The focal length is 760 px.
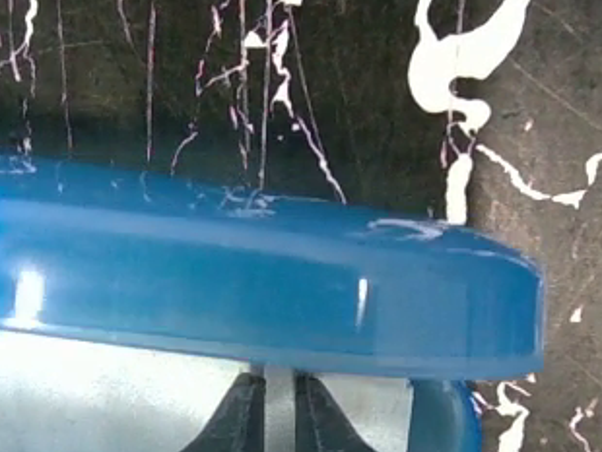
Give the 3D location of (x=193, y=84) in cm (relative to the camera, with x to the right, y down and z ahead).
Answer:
(-2.1, -2.7, 15.0)

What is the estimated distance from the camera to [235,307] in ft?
0.361

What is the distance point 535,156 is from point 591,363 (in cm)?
4.3

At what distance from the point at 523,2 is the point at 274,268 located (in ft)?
0.240

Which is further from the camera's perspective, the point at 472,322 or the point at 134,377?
the point at 134,377

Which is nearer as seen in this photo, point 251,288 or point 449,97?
point 251,288

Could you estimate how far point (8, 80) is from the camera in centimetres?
15.3

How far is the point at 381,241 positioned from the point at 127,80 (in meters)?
0.068

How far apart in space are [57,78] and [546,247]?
10.1cm

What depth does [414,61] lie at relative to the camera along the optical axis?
14.7 cm

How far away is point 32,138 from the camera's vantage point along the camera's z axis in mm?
154

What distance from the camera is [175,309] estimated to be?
11.0 cm

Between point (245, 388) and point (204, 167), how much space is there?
0.150 feet

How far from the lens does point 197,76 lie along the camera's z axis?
15.0 centimetres

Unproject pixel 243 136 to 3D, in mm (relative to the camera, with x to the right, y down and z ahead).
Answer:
(-11, -17, 151)

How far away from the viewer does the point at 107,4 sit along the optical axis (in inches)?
5.90

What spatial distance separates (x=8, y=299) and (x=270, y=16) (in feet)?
0.240

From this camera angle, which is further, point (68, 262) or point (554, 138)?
point (554, 138)

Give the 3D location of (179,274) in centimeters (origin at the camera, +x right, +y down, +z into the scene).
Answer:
(-1.8, 0.7, 11.0)

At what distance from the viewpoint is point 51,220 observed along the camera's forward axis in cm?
11.0

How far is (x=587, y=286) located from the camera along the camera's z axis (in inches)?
5.85
